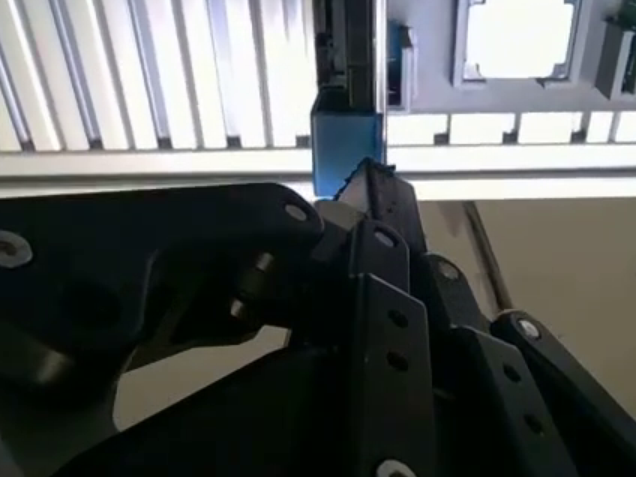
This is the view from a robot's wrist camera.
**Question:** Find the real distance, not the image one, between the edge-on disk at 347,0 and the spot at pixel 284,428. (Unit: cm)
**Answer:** Around 11.4cm, point to point.

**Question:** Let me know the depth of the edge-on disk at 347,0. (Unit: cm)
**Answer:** The edge-on disk at 347,0 sits about 15.1cm away.

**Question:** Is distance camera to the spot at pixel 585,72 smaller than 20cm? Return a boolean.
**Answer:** False

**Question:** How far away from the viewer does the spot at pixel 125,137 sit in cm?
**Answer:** The spot at pixel 125,137 sits about 35.7cm away.

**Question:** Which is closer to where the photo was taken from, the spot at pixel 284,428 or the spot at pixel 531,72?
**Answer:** The spot at pixel 284,428, by the look of it.

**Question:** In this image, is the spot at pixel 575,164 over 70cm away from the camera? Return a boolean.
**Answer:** False

